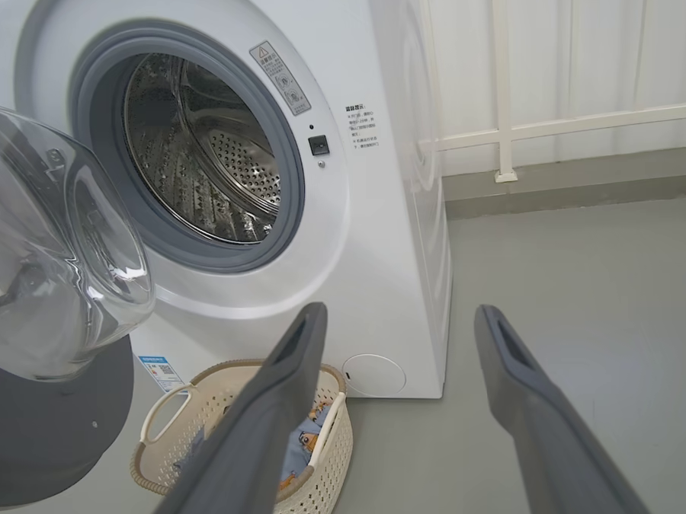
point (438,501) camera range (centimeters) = 49.5
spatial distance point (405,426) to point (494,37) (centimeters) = 103.8
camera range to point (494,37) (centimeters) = 101.0
